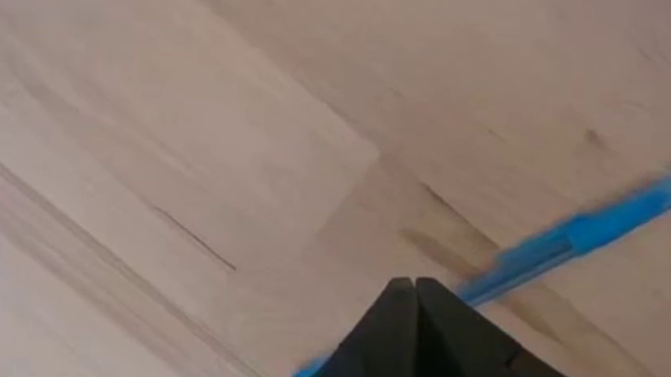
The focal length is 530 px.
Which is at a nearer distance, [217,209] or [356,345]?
[356,345]

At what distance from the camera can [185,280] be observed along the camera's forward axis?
19.7 centimetres

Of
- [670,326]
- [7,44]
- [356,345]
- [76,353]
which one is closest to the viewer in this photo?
[356,345]

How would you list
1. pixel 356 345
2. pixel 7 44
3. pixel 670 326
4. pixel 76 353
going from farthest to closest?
pixel 76 353, pixel 7 44, pixel 670 326, pixel 356 345

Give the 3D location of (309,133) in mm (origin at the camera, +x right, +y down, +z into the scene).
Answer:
(-8, -18, 174)

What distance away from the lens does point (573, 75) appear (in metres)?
0.153

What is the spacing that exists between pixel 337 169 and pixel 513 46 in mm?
67

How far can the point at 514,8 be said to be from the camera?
153 millimetres

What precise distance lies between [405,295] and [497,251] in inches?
3.59

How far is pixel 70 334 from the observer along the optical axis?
0.213 metres

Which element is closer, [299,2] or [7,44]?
[299,2]

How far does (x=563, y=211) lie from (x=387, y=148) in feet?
0.195

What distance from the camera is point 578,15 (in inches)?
5.88

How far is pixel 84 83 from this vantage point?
7.35 inches

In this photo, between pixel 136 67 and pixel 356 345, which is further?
pixel 136 67

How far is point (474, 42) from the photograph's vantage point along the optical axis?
15.7 centimetres

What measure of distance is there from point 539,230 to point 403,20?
79 mm

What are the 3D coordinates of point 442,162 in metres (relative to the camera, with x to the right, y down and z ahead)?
(0.034, -0.008, 0.167)

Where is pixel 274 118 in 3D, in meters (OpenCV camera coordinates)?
(-0.020, -0.023, 0.175)

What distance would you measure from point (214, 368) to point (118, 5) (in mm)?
134

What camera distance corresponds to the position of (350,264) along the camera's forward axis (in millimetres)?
181

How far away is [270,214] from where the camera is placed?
0.183 metres
